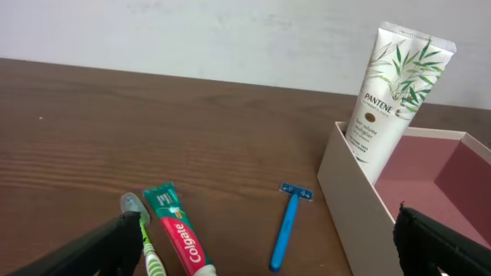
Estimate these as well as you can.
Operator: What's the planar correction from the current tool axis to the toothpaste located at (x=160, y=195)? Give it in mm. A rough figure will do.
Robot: 112 mm left / 120 mm down
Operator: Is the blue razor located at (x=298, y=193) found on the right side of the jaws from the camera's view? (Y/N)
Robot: Y
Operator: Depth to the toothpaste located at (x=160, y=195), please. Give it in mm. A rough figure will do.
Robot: 289 mm
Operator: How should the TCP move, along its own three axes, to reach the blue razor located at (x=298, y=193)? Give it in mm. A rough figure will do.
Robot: 44 mm right / 145 mm down / 193 mm forward
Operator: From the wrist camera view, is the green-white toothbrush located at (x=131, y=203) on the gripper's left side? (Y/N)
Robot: Y
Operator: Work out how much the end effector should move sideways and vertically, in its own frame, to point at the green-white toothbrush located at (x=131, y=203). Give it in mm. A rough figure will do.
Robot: 129 mm left / 108 mm down
